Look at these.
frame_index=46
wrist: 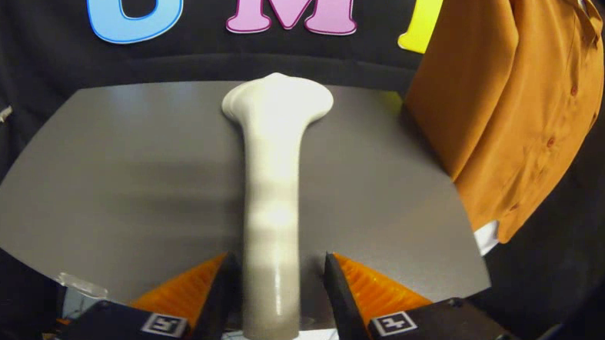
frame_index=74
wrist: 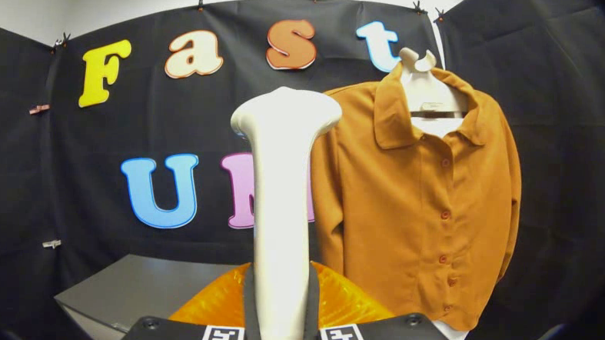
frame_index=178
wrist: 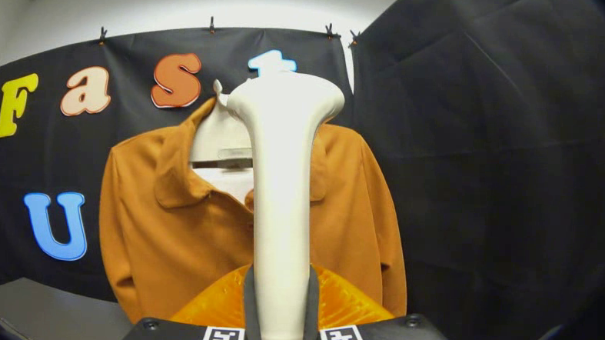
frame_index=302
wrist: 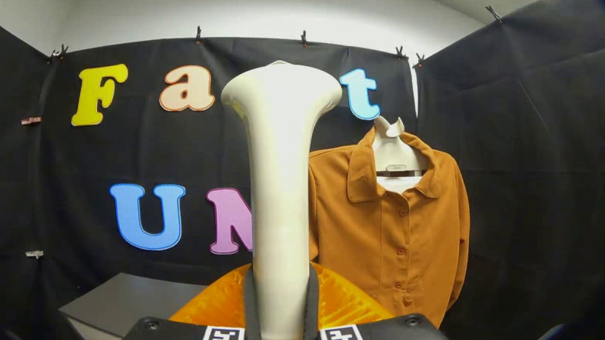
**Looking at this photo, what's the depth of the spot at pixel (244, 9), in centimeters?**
About 104.6cm

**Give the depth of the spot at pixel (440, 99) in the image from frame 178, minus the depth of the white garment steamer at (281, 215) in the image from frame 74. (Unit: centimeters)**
52.9cm

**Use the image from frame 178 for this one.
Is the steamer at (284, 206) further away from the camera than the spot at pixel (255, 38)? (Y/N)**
N

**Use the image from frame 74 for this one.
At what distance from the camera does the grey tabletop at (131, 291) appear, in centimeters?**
About 36.4cm

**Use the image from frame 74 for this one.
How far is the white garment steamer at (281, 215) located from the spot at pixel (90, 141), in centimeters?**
About 106.1cm

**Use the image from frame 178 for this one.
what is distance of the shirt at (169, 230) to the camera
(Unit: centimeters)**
About 27.9cm

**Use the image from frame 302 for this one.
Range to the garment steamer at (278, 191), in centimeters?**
About 12.3cm

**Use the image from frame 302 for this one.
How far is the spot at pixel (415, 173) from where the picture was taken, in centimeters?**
About 52.2cm

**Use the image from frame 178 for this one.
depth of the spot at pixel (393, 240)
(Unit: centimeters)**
About 34.1cm

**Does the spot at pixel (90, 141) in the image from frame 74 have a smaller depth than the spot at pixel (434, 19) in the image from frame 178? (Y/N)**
N

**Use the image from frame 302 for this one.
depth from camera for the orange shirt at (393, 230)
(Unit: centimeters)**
About 47.7cm

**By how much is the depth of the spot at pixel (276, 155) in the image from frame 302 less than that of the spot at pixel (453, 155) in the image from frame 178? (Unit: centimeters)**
49.6cm

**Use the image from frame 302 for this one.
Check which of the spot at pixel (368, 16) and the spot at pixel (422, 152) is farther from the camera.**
The spot at pixel (368, 16)

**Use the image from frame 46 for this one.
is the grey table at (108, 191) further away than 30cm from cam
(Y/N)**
N

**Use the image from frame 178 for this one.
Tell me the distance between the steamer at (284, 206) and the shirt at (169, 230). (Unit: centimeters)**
About 23.4cm

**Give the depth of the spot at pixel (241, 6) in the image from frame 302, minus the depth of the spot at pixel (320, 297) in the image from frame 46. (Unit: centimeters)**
89.4cm

